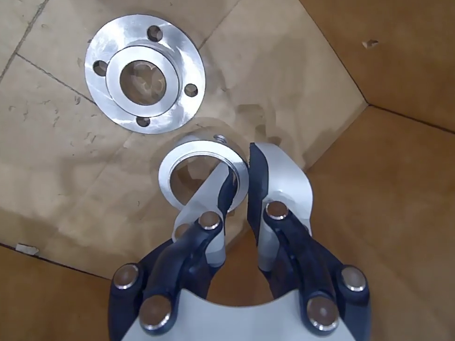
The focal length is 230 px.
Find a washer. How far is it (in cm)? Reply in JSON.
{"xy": [127, 40], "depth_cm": 10.7}
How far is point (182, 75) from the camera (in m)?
0.120
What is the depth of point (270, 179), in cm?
10.0
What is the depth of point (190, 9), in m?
0.113
